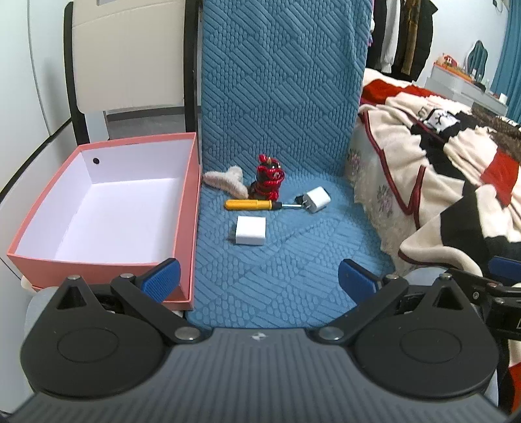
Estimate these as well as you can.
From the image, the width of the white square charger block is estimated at 2.1 inches.
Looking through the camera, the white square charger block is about 16.8 inches away.
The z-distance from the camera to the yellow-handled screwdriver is 19.6 inches.
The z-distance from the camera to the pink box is 19.0 inches.
